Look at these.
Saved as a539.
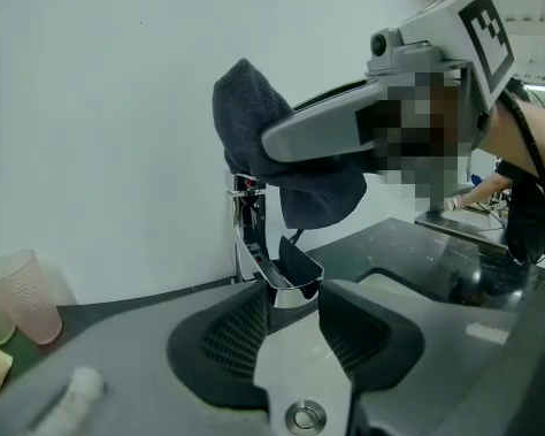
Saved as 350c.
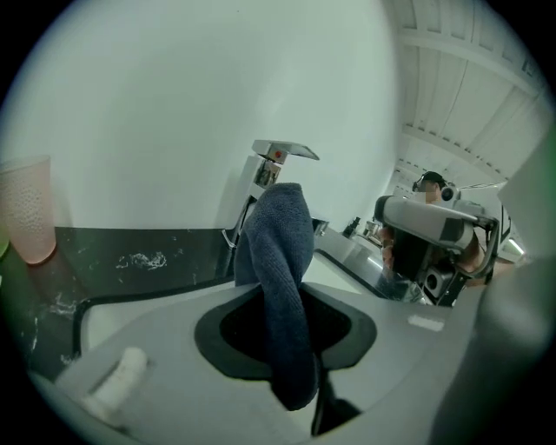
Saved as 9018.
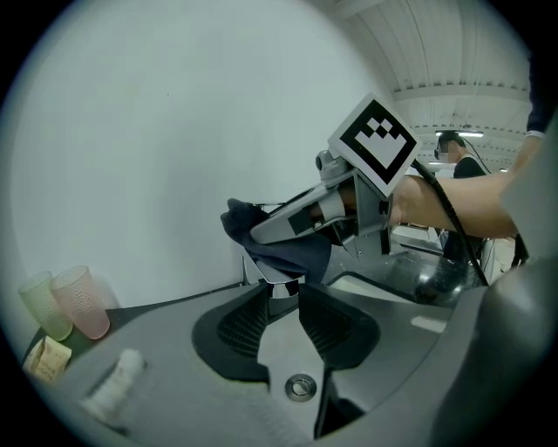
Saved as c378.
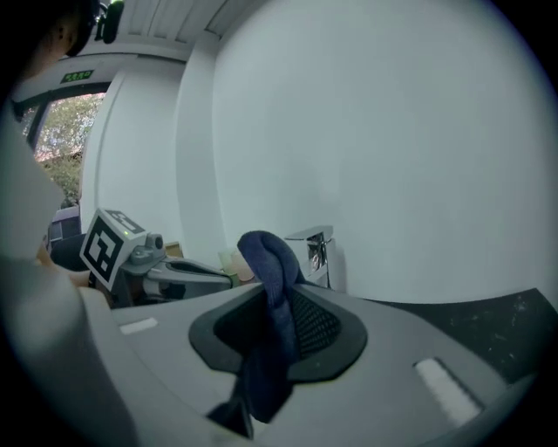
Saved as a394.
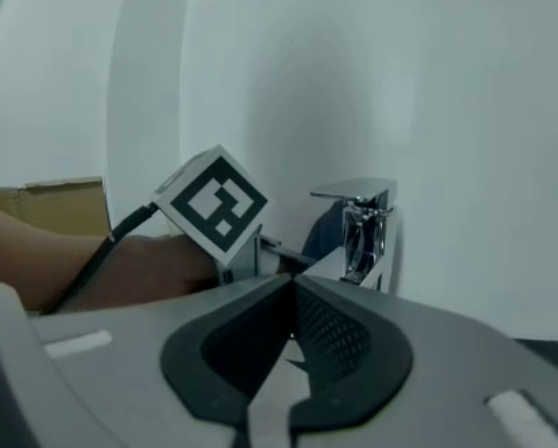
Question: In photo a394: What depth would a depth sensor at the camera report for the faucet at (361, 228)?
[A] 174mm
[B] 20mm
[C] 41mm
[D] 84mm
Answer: A

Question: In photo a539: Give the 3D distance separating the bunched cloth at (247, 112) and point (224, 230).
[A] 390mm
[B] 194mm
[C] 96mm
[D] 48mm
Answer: B

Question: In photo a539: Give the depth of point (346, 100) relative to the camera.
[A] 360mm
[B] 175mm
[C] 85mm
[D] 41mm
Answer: C

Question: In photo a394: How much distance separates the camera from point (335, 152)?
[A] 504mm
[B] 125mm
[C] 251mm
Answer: C

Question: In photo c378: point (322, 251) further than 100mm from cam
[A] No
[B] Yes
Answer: B

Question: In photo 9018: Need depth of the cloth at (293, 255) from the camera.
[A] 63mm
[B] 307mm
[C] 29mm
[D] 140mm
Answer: D

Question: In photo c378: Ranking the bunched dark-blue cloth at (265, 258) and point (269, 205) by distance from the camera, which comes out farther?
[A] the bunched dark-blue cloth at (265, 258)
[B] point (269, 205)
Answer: B

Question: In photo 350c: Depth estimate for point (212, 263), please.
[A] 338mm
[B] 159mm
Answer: B

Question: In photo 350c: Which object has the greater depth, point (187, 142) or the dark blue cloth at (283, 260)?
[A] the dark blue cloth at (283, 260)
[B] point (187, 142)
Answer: B

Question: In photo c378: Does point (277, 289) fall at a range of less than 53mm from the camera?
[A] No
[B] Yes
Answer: A

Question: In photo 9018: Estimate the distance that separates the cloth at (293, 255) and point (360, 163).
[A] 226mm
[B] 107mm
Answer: B

